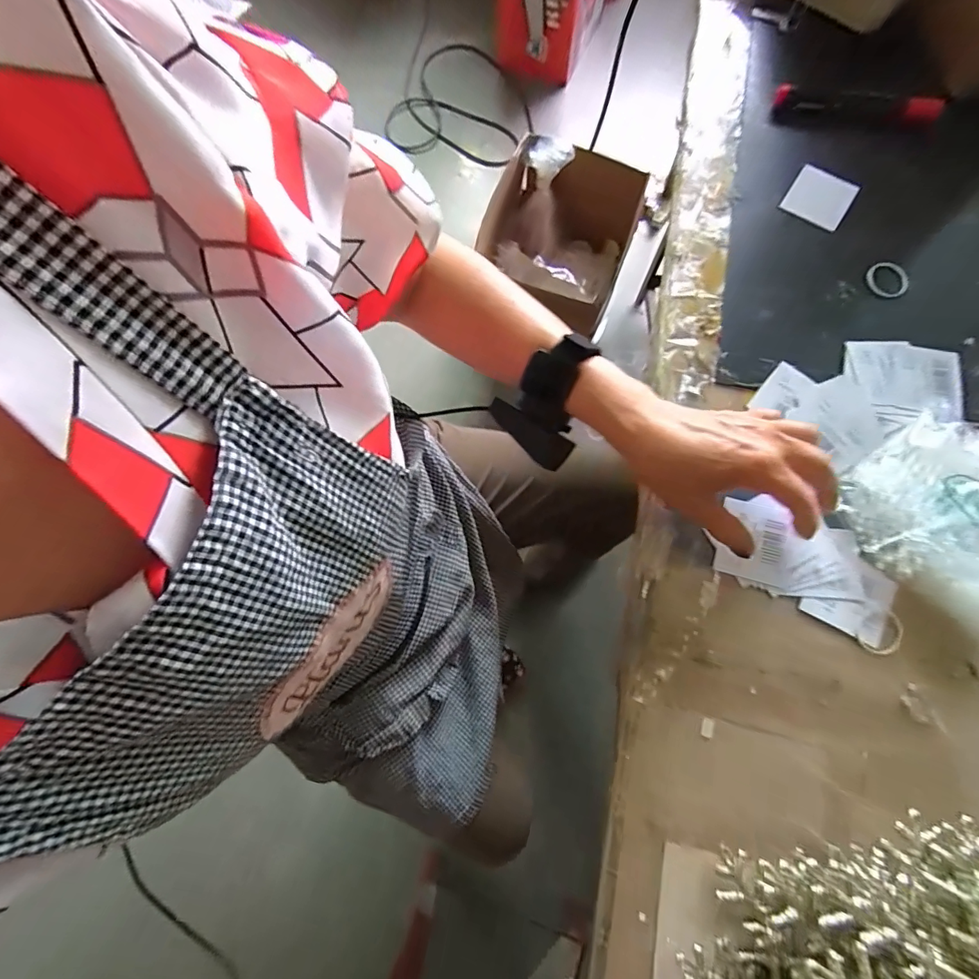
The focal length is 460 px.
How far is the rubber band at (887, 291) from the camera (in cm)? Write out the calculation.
Opposite edges: (863, 280), (909, 280)
True span ≈ 3.9 cm
Apparent span = 909 - 863 = 46 px
Distance = focal length · true span / apparent span = 460 · 3.9 / 46 = 39.0 cm
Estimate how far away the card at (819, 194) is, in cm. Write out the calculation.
Opposite edges: (791, 184), (847, 211)
True span ≈ 5.6 cm
Apparent span = √((847 - 791)² + (211 - 184)²) = 62 px
Distance = focal length · true span / apparent span = 460 · 5.6 / 62 = 41.5 cm
